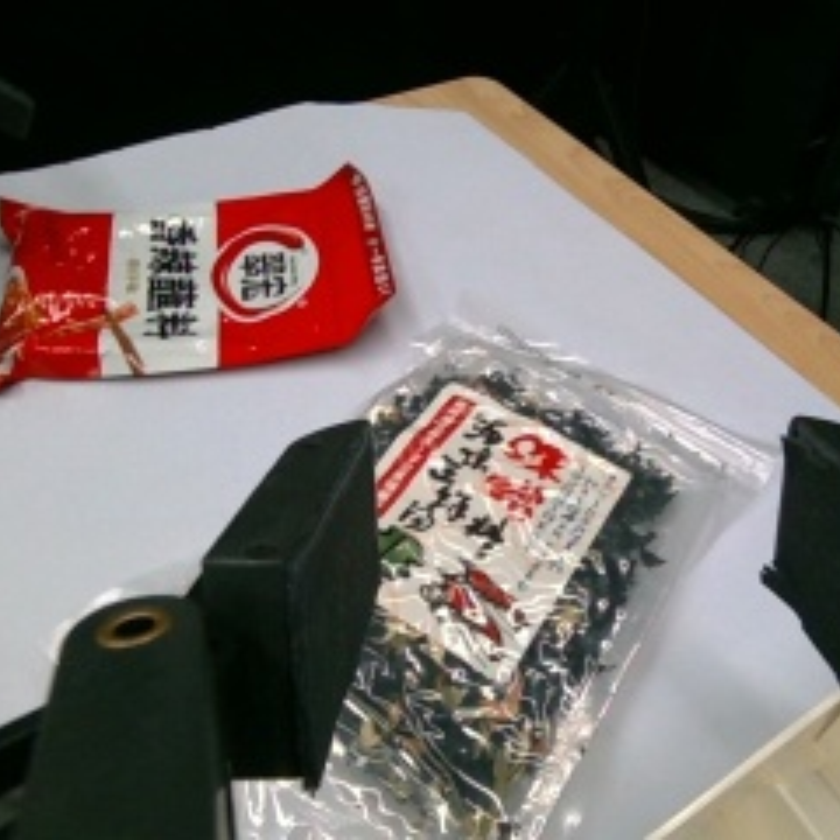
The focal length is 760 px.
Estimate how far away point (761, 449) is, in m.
0.396
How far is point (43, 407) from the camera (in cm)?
37.8
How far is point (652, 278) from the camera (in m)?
0.488
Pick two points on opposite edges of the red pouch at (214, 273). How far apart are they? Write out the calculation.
Actual size: about 20.4 cm
Edges: (3, 295), (386, 256)
Size in pixels = sqrt((386 - 3)^2 + (295 - 256)^2) = 385 px
